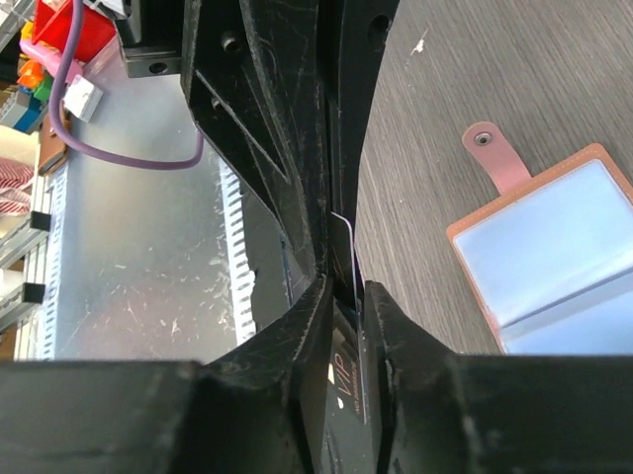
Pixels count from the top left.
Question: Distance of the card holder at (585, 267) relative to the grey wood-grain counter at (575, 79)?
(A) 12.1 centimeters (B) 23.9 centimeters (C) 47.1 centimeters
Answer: (A)

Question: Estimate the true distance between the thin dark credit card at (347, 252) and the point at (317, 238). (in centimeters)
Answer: 1.2 centimeters.

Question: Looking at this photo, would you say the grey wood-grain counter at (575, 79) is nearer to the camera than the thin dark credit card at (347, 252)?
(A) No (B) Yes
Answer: (A)

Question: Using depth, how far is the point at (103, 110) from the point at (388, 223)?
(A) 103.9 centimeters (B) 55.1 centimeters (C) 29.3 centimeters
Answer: (B)

